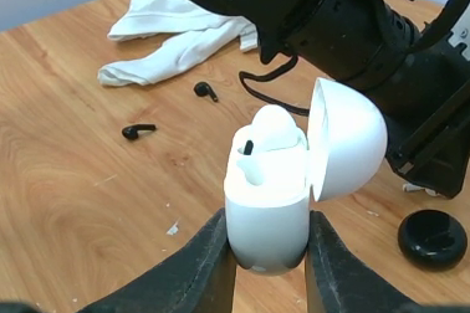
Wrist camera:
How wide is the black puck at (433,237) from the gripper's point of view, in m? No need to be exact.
0.05 metres
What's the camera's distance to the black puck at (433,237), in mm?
343 millimetres
